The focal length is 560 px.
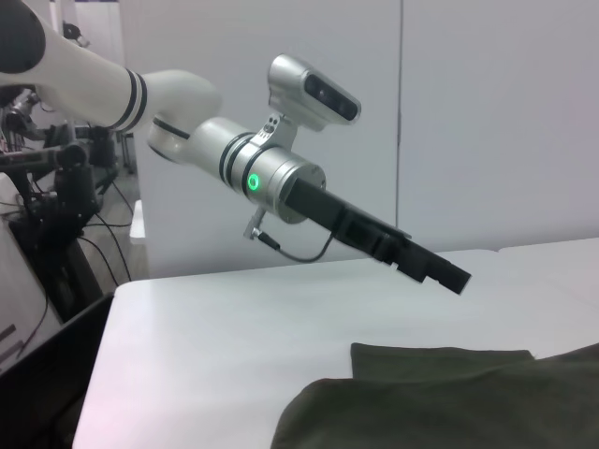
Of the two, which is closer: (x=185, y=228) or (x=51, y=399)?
(x=51, y=399)

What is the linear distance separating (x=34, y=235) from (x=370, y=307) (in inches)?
50.55

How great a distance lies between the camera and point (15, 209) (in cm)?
166.8

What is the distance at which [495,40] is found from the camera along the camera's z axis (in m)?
0.865

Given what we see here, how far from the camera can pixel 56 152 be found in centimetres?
147.6

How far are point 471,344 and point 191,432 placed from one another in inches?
12.55

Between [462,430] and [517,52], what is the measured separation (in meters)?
0.624

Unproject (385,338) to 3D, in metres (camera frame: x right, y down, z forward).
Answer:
(0.093, 0.130, 0.656)

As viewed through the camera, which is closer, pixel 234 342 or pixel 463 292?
pixel 234 342

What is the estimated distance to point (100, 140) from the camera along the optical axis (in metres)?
1.995

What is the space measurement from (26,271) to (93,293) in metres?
0.211

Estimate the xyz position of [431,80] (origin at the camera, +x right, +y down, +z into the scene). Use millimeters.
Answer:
(193, -221, 867)

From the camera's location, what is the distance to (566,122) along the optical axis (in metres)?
0.930

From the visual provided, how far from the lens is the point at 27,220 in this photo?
164.9 centimetres

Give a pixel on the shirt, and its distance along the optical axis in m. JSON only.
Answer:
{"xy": [440, 402], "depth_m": 0.514}

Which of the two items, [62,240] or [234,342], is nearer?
[234,342]

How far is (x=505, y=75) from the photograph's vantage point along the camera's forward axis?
0.886 meters

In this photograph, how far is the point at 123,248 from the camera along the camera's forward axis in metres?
2.041
